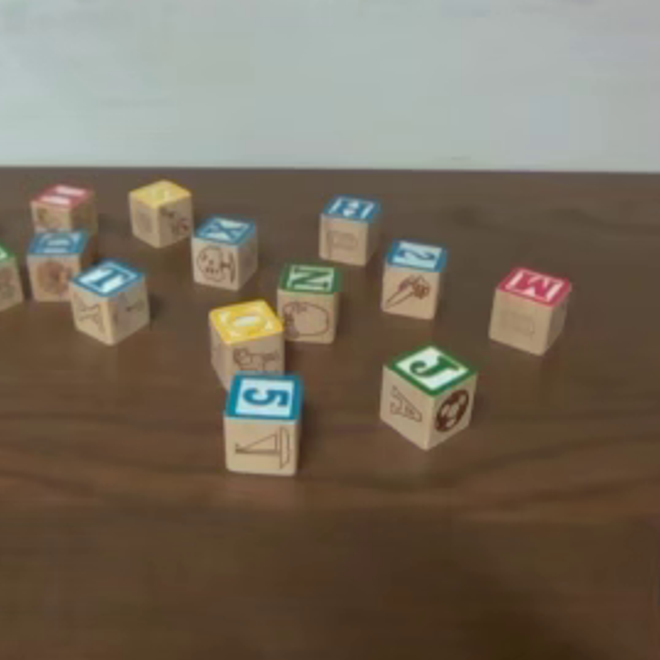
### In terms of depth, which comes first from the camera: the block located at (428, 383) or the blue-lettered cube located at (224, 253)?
Should be the block.

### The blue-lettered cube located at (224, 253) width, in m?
About 0.037 meters, judging by the image.

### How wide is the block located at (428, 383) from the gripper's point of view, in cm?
About 3.9 centimeters across.

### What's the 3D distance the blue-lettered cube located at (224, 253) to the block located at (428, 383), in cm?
15.9 centimeters

